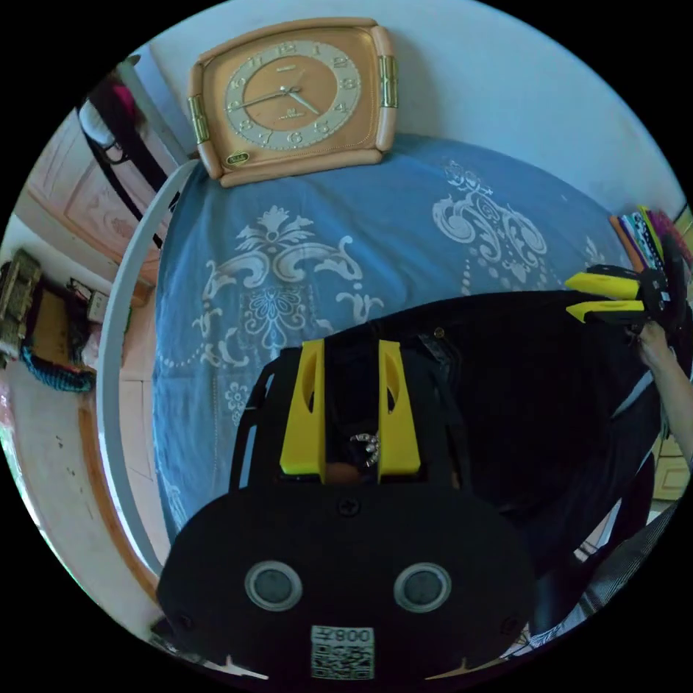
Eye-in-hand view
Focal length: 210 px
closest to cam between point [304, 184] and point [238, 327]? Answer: point [238, 327]
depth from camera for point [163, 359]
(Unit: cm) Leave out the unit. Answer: 24.8
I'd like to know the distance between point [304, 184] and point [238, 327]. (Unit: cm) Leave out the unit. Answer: 28.0
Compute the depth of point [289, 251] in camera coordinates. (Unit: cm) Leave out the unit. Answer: 27.2
